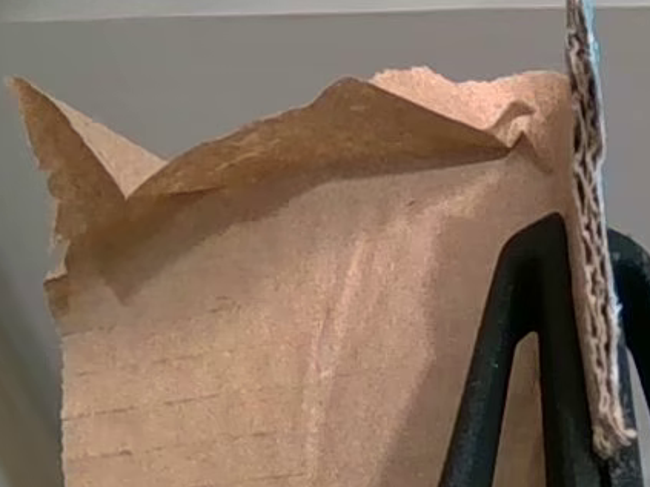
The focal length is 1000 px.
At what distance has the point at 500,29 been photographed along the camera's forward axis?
15.81 inches

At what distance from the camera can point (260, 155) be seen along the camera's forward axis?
0.498ft

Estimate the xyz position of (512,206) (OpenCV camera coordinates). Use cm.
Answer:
(2.7, -0.5, 13.9)

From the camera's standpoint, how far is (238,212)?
0.15 meters

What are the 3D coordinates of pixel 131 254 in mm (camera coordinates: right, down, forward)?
(-28, 2, 158)

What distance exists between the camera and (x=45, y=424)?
57.7 centimetres

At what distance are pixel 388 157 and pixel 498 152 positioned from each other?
0.054 ft

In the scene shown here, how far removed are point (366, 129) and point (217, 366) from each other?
0.04 m

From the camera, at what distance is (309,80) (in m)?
0.41

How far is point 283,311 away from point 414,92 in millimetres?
37

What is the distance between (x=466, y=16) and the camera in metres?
0.40

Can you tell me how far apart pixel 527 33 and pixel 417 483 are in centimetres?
30.3

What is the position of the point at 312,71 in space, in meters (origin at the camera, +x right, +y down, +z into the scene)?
(-0.003, -0.069, 0.410)

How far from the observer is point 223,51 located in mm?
400

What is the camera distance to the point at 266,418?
143 millimetres

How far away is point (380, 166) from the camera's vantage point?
14.8cm
